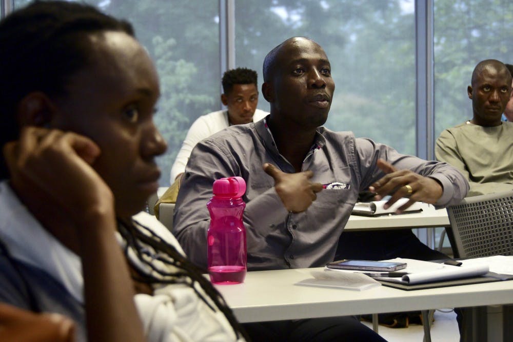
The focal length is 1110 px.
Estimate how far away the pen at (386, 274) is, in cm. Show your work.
Edges: (363, 273), (409, 273)
Physical span across the line of sight: about 8.6 cm
Apparent span = 409 - 363 = 46 px
Depth = focal length * physical span / apparent span = 1110 * 8.6 / 46 = 207.5 cm
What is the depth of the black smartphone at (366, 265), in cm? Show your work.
Edges: (327, 264), (406, 267)
Physical span across the line of sight: about 15.5 cm
Apparent span = sqrt((406 - 327)^2 + (267 - 264)^2) = 79 px
Depth = focal length * physical span / apparent span = 1110 * 15.5 / 79 = 217.8 cm
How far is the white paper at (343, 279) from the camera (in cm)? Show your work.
Edges: (307, 278), (381, 284)
Physical span across the line of sight: about 13.9 cm
Apparent span = sqrt((381 - 307)^2 + (284 - 278)^2) = 74 px
Depth = focal length * physical span / apparent span = 1110 * 13.9 / 74 = 208.5 cm
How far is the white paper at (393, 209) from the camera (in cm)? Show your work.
Edges: (352, 209), (422, 204)
Physical span across the line of sight: about 18.8 cm
Apparent span = sqrt((422 - 352)^2 + (209 - 204)^2) = 70 px
Depth = focal length * physical span / apparent span = 1110 * 18.8 / 70 = 298.1 cm
